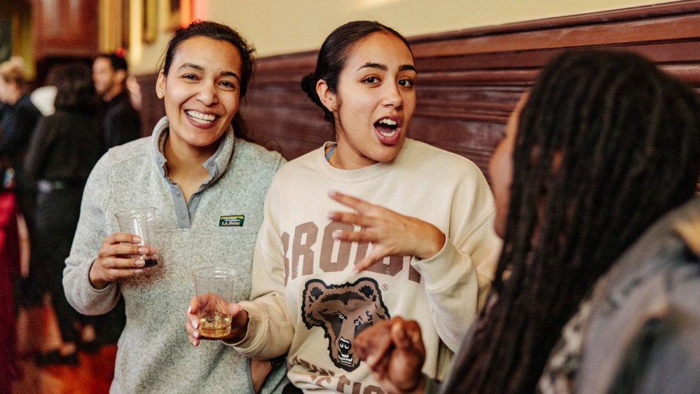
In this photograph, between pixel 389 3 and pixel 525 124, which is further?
pixel 389 3

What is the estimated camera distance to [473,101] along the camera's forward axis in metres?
2.09

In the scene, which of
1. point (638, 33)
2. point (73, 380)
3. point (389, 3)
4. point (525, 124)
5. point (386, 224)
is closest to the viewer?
point (525, 124)

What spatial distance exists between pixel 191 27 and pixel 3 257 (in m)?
1.69

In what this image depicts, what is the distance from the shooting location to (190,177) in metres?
1.84

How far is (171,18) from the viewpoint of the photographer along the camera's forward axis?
5988mm

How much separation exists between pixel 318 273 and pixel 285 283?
16 cm

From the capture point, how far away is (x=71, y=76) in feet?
12.8

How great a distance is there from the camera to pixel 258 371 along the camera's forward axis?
1.74 meters

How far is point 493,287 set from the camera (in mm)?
990

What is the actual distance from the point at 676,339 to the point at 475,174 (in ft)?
2.99

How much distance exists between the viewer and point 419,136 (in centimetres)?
239

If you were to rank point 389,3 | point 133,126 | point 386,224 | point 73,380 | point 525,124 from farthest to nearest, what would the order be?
point 133,126 > point 73,380 > point 389,3 > point 386,224 > point 525,124

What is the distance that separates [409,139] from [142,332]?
0.92 metres

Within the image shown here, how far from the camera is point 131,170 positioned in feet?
5.91

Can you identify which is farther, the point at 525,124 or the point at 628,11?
the point at 628,11

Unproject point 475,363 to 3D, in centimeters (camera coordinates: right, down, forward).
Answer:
(19, 26, 96)

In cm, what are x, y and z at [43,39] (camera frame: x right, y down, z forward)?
(-439, -225, 885)

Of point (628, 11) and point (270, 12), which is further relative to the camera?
point (270, 12)

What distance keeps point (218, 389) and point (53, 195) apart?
257cm

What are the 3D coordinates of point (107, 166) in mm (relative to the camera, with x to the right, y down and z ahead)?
(-704, -87, 1796)

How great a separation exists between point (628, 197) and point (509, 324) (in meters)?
0.25

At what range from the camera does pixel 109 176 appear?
1780 mm
